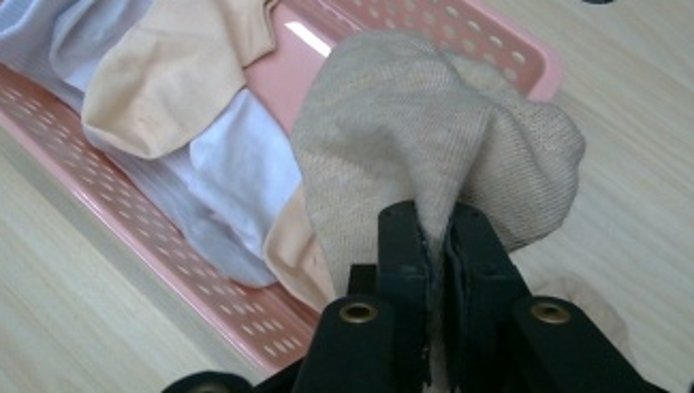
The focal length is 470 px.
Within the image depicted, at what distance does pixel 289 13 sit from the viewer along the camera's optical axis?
0.353 meters

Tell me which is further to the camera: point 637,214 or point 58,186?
point 58,186

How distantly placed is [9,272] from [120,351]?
10.1 centimetres

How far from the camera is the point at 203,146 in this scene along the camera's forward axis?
30.8cm

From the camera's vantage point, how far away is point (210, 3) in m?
0.339

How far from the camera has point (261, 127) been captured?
0.315m

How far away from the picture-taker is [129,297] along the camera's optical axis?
321 mm

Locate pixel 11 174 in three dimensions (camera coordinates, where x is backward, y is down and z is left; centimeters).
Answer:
(-35.7, -1.6, 24.1)

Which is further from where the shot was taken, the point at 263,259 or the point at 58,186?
the point at 58,186

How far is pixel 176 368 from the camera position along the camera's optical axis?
30.4cm

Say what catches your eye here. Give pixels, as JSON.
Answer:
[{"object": "beige sock", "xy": [417, 137]}]

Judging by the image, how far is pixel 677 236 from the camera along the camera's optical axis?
28.6cm

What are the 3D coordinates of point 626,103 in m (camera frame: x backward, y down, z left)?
(-0.313, -0.066, -0.198)

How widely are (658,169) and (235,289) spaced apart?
0.288 m

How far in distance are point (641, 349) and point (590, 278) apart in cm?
5.2

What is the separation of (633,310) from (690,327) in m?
0.036

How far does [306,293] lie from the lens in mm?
275
